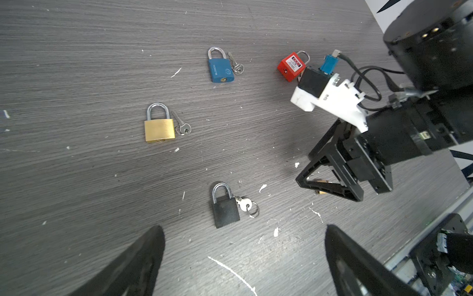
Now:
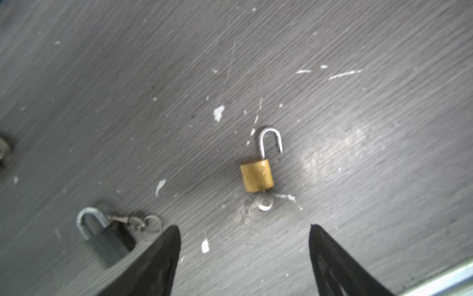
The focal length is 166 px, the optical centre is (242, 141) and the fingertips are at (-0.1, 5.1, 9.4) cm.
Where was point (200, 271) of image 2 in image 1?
[269, 249]
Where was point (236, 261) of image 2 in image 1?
[290, 247]
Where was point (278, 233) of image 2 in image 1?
[312, 234]
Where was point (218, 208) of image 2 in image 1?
[288, 209]
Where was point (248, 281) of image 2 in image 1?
[293, 264]
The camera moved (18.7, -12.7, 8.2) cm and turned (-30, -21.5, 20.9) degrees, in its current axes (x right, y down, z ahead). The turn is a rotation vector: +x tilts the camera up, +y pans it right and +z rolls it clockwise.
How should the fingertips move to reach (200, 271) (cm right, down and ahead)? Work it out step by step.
Same point in image 1: (269, 249)
Lens distortion: small
Corrected for the turn = (269, 249) rotated by (30, 21.5, -20.9) degrees = (353, 132)
Disparity in x = 353 - 200 = 153 px
Pixels from centre = 353 - 242 = 111 px
Depth = (focal length * move right - pixels from centre * move ahead) / disparity = (166 * 18.7 - 111 * 8.2) / 153 = (3104.2 - 910.2) / 153 = 2194 / 153 = 14.3 cm
Right of the camera: about -3.7 cm
Down from the camera: about 10.5 cm
From the fingertips = (right, down, depth) - fingertips = (-3.7, 10.5, 14.3) - (-0.1, 5.1, 9.4) = (-3.6, 5.4, 4.9) cm
Would closing now pinch that exact spot? no
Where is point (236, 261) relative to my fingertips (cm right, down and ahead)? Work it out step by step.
Same point in image 1: (290, 247)
Lens distortion: small
Corrected for the turn = (290, 247) rotated by (30, 21.5, -20.9) degrees = (379, 124)
Disparity in x = 379 - 236 = 143 px
Pixels from centre = 379 - 242 = 137 px
Depth = (focal length * move right - pixels from centre * move ahead) / disparity = (166 * 18.7 - 137 * 8.2) / 143 = (3104.2 - 1123.4) / 143 = 1980.8 / 143 = 13.9 cm
Right of the camera: about -0.5 cm
Down from the camera: about 9.5 cm
From the fingertips = (right, down, depth) - fingertips = (-0.5, 9.5, 13.9) - (-0.1, 5.1, 9.4) = (-0.4, 4.4, 4.5) cm
Would closing now pinch that exact spot? no
